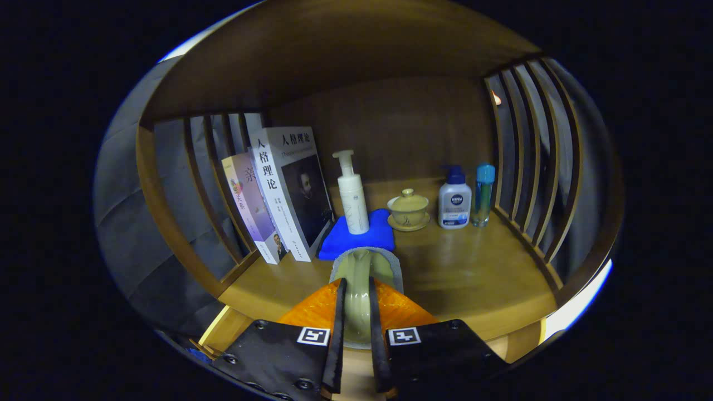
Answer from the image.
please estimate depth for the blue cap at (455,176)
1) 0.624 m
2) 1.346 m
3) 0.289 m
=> 3
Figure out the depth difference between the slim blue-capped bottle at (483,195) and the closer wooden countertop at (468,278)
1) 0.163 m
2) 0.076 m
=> 2
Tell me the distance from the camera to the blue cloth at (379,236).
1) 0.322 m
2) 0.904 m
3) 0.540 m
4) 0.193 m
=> 1
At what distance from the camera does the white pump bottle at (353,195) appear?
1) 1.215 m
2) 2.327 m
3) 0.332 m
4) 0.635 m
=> 3
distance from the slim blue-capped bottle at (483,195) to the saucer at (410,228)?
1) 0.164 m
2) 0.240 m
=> 1
